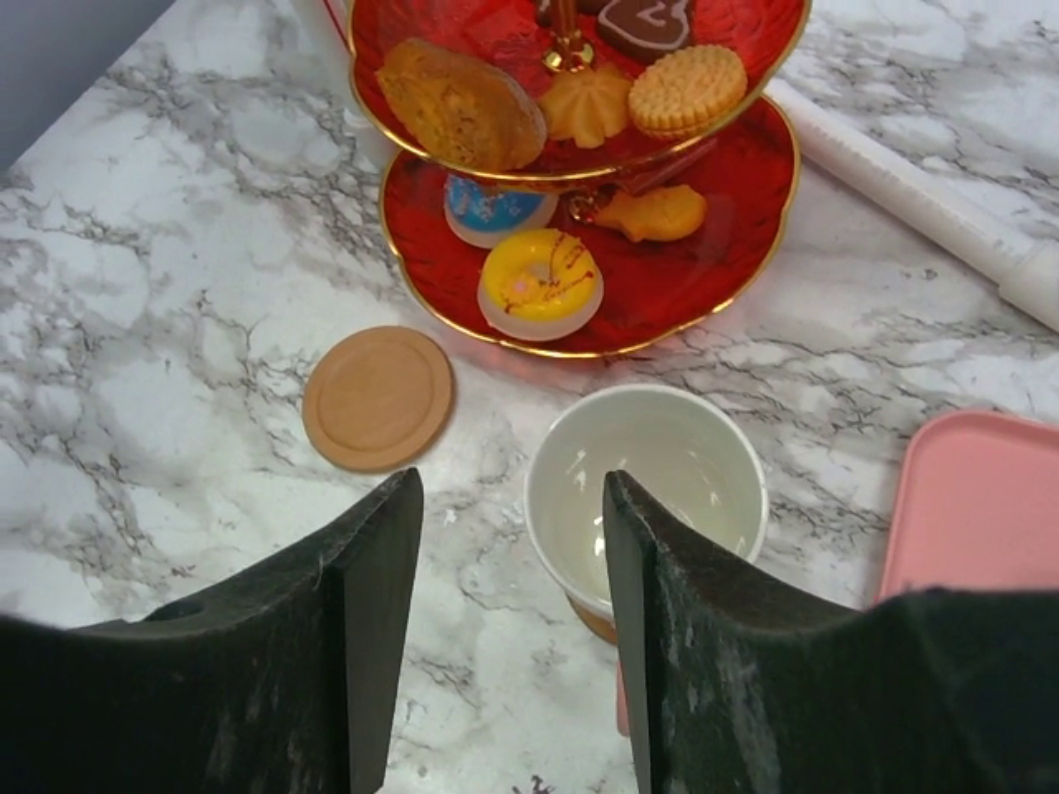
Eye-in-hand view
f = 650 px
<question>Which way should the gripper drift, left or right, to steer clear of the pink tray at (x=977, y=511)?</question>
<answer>left</answer>
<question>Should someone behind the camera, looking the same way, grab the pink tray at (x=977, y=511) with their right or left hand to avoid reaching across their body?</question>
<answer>right</answer>
